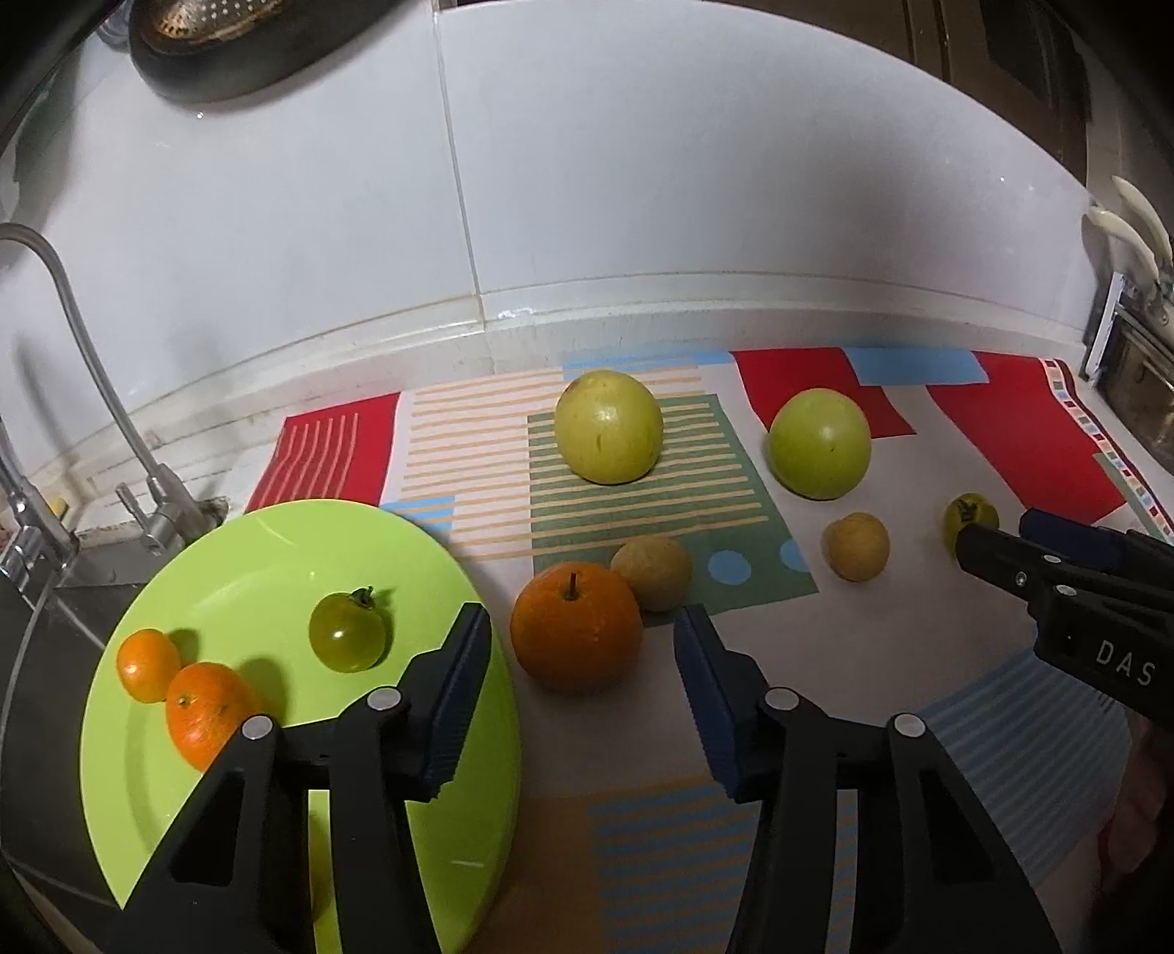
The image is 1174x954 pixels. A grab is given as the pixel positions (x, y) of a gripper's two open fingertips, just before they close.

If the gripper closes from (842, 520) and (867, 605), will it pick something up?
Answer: Yes

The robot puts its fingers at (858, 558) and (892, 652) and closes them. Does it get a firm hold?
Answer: No

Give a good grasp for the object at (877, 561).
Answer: [[803, 529], [900, 589]]

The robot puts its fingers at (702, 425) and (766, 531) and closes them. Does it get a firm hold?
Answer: No

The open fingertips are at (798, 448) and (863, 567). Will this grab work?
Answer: No

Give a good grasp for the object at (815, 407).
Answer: [[740, 473], [881, 454]]

